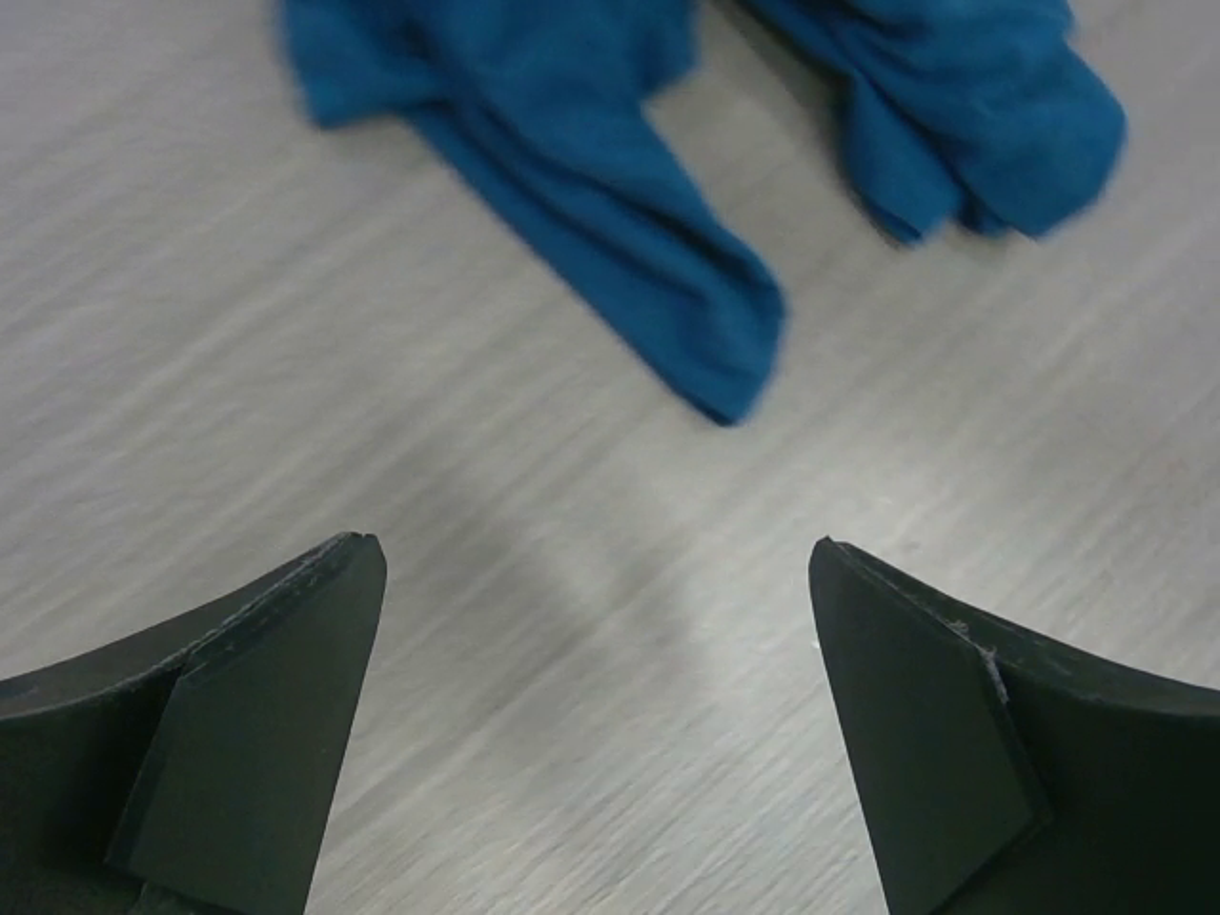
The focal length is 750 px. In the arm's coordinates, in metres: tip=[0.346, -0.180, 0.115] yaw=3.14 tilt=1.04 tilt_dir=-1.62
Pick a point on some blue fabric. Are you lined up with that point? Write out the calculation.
Blue fabric: pixel (976, 119)
Spot straight below the gripper: (577, 565)
Offset right in the picture ≈ 0.121 m
Offset up in the picture ≈ 0.134 m
Picture right, in the arm's axes = (cos(yaw), sin(yaw)) = (cos(3.14), sin(3.14)) = (-1.000, 0.002)
Picture up, in the arm's axes = (-sin(yaw), cos(yaw)) = (-0.002, -1.000)
Move = offset right × picture right + offset up × picture up = 0.121 × (-1.000, 0.002) + 0.134 × (-0.002, -1.000) = (-0.121, -0.134) m
New position = tip + move = (0.346, -0.180) + (-0.121, -0.134) = (0.225, -0.314) m
Distance to move = √((-0.121)² + (-0.134)²) = 0.181 m
Lined up (within 0.02 m)? 0.181 ≥ 0.02, so no
